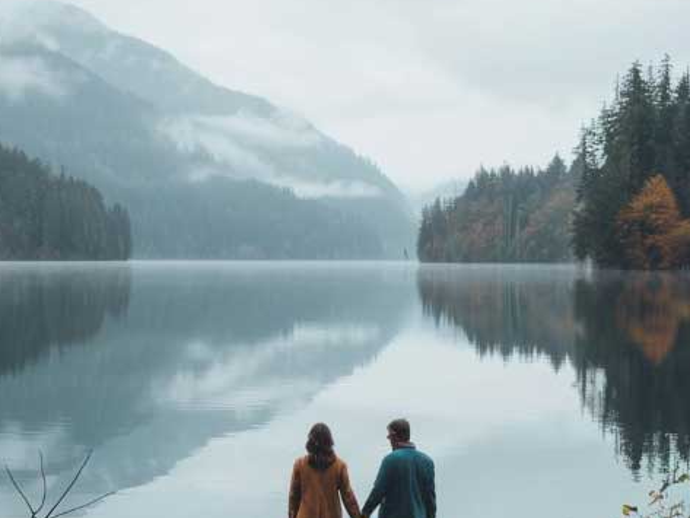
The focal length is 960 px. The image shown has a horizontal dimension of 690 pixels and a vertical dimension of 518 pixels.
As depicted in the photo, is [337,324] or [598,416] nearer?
[598,416]

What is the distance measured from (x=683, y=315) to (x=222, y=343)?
24724 millimetres

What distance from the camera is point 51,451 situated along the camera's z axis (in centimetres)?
2237

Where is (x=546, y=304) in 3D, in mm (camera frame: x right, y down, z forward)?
(14749, 3319, 70305)

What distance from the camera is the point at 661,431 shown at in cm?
2284

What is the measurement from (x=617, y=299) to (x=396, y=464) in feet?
200

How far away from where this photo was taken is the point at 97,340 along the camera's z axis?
45.5 metres

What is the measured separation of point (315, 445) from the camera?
10.6 meters

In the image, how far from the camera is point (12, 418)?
25.9 metres

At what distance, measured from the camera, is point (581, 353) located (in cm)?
3893

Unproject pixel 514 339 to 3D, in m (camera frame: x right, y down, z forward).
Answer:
(8.27, 3.92, 46.96)

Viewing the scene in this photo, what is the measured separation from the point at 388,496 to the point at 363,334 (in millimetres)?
41983

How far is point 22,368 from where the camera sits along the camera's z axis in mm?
35023

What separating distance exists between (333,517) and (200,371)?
2703 centimetres

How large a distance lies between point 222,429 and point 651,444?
11.0m

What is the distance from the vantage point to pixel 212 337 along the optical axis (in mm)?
50009

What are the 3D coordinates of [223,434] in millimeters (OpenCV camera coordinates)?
(-3138, 4545, 25202)

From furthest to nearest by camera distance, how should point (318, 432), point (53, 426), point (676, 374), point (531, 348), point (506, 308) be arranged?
1. point (506, 308)
2. point (531, 348)
3. point (676, 374)
4. point (53, 426)
5. point (318, 432)

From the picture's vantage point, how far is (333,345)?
47298mm

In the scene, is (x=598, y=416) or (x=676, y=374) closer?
(x=598, y=416)

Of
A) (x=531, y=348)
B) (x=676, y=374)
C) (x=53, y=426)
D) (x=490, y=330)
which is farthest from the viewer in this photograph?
(x=490, y=330)

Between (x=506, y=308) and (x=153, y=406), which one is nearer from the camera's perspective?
(x=153, y=406)

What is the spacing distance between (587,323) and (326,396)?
2443 centimetres
